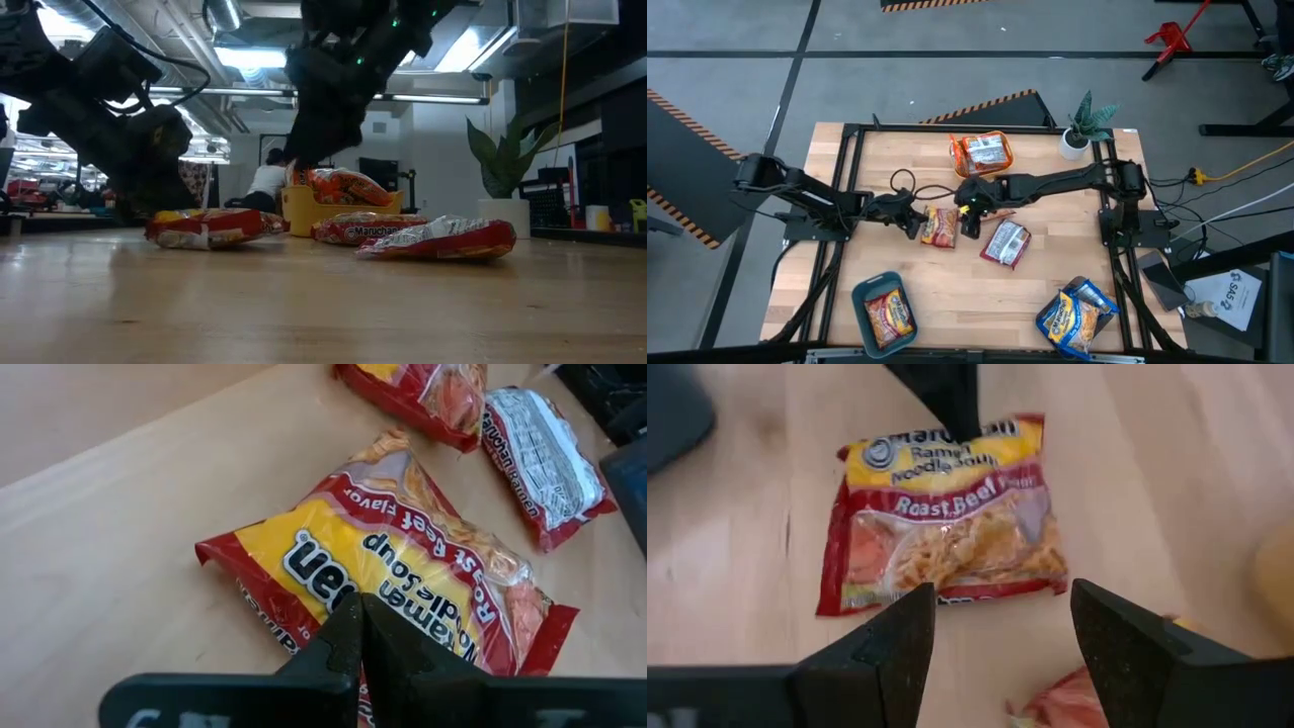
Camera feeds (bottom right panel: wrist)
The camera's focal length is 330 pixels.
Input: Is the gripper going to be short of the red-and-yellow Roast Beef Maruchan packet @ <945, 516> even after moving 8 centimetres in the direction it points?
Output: Yes
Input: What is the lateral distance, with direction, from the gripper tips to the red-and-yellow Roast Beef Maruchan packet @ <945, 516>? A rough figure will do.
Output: My estimate is 3 centimetres left.
